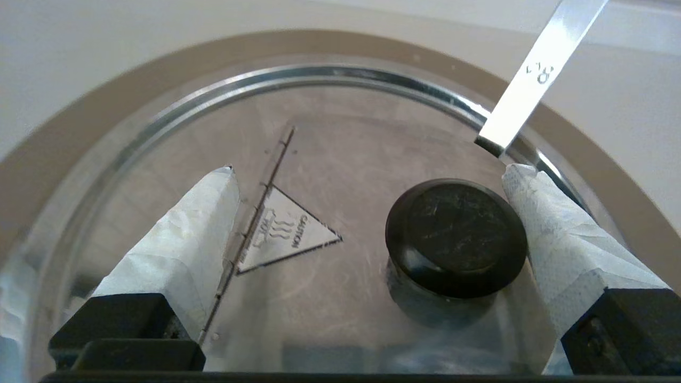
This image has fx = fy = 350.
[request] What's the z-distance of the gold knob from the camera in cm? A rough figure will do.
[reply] Not in frame.
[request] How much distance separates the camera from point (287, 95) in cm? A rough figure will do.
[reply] Around 20 cm.
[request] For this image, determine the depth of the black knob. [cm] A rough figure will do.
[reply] Around 12 cm.
